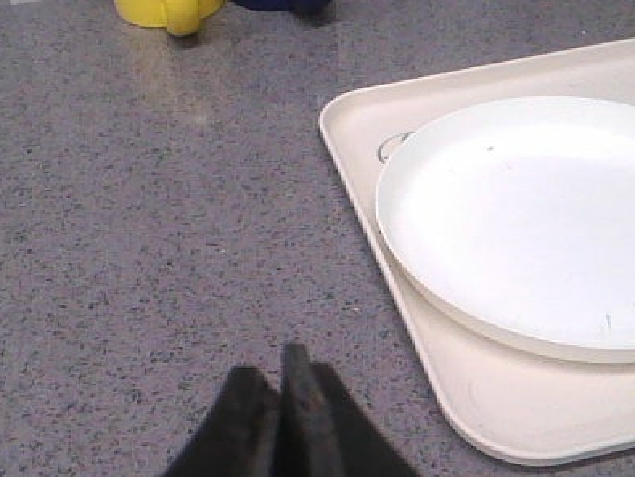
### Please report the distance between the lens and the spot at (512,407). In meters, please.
Depth: 0.321 m.

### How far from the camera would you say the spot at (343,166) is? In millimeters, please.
Depth: 430 mm.

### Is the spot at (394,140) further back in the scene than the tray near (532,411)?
Yes

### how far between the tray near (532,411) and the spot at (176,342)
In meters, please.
Best guess: 0.155 m.

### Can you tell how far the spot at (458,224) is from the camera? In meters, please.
Its depth is about 0.403 m.

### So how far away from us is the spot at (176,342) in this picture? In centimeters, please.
Its depth is about 35.4 cm.

